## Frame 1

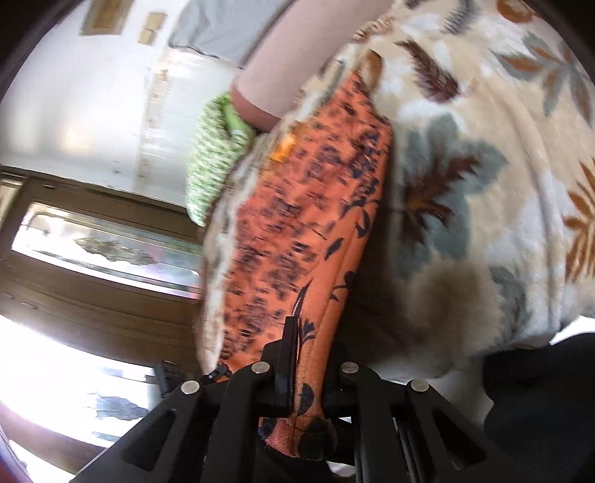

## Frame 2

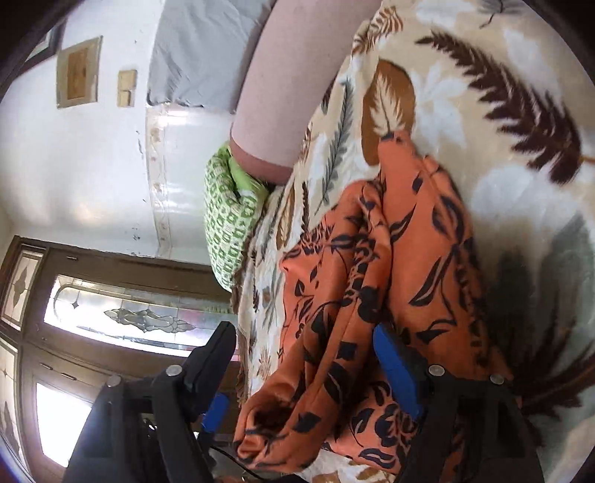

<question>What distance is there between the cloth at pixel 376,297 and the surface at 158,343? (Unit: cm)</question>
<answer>130.0cm</answer>
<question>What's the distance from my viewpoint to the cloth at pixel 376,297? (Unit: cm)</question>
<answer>13.1cm</answer>
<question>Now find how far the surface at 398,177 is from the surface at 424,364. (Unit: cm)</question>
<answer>13.3cm</answer>
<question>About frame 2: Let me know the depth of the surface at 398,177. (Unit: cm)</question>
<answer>15.2cm</answer>
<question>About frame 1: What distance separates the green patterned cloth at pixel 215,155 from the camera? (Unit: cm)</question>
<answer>71.1cm</answer>
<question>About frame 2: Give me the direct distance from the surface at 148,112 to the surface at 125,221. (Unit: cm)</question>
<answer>75.1cm</answer>
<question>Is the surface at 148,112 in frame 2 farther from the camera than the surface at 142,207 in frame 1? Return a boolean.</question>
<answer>false</answer>
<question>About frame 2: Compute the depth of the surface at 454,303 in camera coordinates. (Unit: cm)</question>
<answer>9.3cm</answer>
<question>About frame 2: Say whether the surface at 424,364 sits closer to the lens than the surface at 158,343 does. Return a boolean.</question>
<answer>true</answer>
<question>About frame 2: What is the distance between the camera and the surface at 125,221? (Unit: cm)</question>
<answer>108.1cm</answer>
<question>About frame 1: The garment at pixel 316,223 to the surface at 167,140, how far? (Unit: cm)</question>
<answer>116.2cm</answer>
